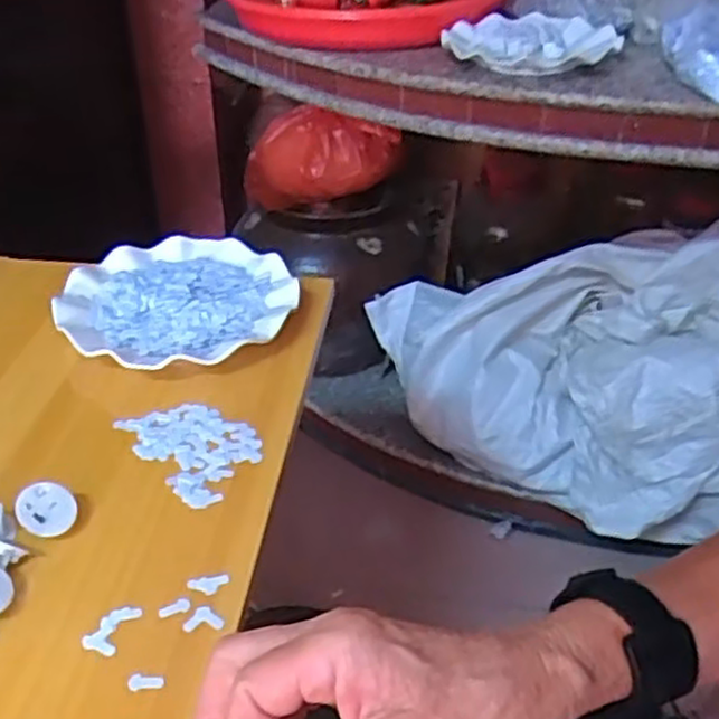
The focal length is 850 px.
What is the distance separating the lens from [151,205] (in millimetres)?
1294

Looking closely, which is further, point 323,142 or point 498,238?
point 498,238

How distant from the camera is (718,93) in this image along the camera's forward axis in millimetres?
821

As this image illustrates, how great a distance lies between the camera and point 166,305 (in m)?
0.647

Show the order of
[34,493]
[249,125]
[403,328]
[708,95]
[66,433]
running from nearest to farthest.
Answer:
[34,493], [66,433], [708,95], [403,328], [249,125]

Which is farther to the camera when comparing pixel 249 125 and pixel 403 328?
pixel 249 125

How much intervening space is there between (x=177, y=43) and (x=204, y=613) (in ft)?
3.175

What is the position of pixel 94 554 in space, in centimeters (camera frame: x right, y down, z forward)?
(-14.9, 11.0, 46.5)

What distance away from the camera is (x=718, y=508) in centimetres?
102.2

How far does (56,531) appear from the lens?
46.5cm

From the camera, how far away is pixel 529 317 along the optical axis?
109.7cm

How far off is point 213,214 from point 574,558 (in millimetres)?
751

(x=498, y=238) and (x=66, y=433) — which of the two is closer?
(x=66, y=433)

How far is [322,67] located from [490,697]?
829mm

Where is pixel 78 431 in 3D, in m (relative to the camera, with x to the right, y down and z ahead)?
(-0.189, 0.048, 0.560)

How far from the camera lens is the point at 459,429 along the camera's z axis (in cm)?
109.8

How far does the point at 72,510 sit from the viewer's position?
47.4 centimetres

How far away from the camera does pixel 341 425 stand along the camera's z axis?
1.287 m

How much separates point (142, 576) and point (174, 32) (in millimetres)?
936

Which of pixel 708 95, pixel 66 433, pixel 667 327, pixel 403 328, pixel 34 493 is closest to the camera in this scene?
pixel 34 493

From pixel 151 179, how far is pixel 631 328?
717mm

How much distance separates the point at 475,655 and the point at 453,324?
823 millimetres

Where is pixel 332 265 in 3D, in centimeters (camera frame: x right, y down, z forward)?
(-3.9, -13.3, 120.9)
